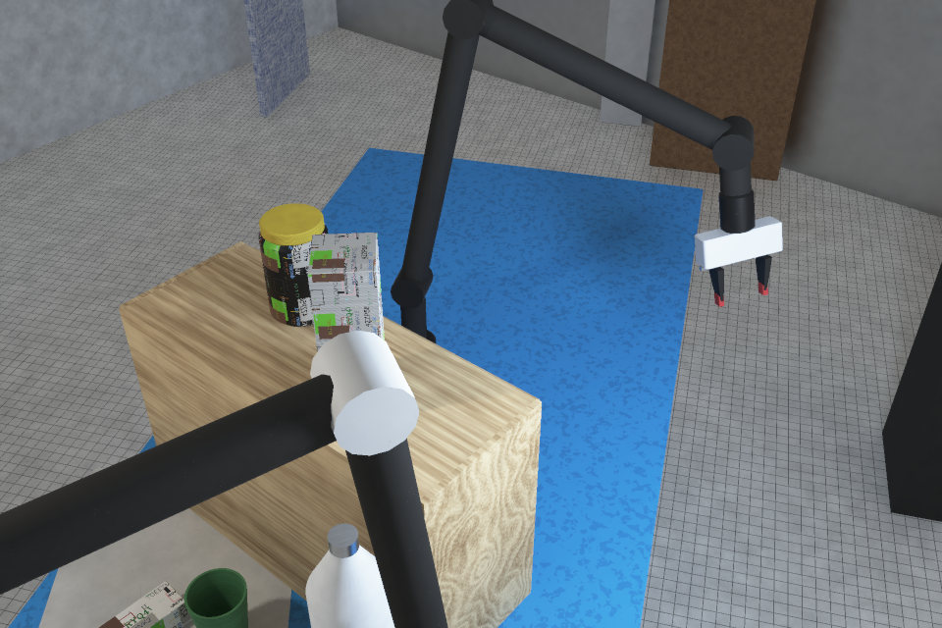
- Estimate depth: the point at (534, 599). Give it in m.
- around 1.253 m
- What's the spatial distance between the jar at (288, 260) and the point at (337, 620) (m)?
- around 0.401 m
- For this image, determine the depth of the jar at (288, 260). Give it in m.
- around 1.104 m
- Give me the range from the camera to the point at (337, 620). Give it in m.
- around 0.953 m
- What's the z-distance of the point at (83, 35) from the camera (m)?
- around 3.863 m
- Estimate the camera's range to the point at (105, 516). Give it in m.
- around 0.624 m
